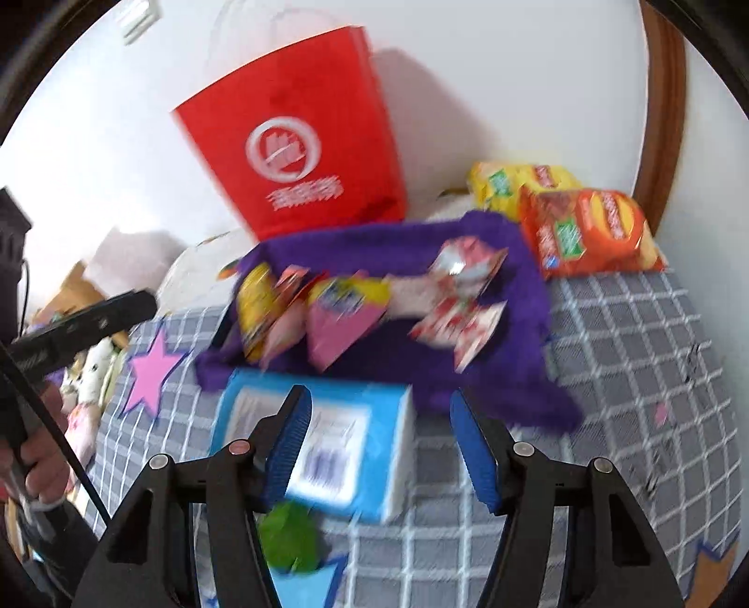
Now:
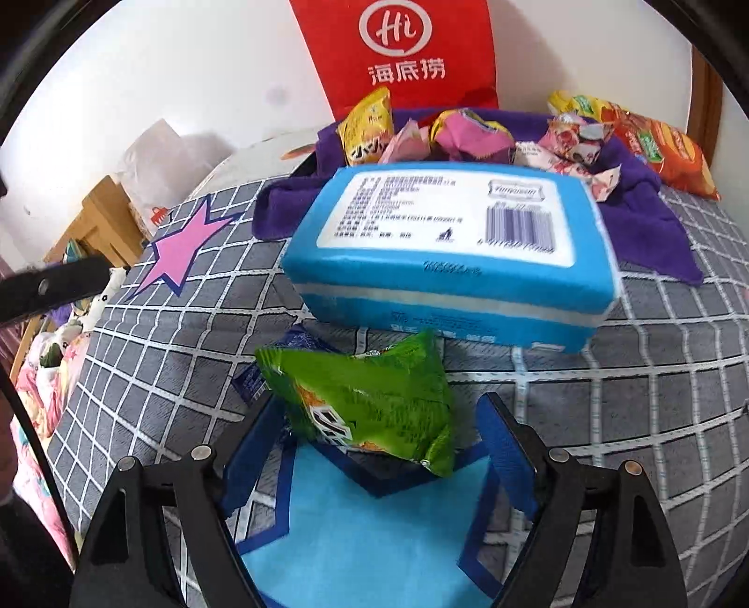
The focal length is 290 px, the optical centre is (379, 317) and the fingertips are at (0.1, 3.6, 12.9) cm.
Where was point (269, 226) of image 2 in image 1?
[205, 386]
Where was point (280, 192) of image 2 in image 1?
[205, 366]
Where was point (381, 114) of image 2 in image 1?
[265, 293]
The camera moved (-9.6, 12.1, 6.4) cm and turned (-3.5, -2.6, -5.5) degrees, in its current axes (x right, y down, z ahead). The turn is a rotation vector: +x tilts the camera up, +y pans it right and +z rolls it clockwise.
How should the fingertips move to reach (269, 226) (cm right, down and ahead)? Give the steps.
Same point in image 1: (205, 386)
Lens distortion: too large to triangulate
Depth by eye ~ 23.1 cm
Right of the camera ~ -9.6 cm
Down from the camera ~ -8.0 cm
Offset = (right, down, depth) - fingertips = (-9.6, -8.0, 23.1) - (0.1, 3.6, 12.9) = (-9.7, -11.6, 10.2) cm
Between the fingers? no
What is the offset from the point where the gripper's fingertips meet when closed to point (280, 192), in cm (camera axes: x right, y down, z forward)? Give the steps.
Same point in image 1: (205, 366)
Lens distortion: too large to triangulate
Depth by eye ~ 21.2 cm
Right of the camera ~ -8.2 cm
Down from the camera ~ -10.3 cm
Offset = (right, down, depth) - fingertips = (-8.2, -10.3, 21.2) - (0.1, 3.6, 12.9) = (-8.3, -13.9, 8.3) cm
Between the fingers? no
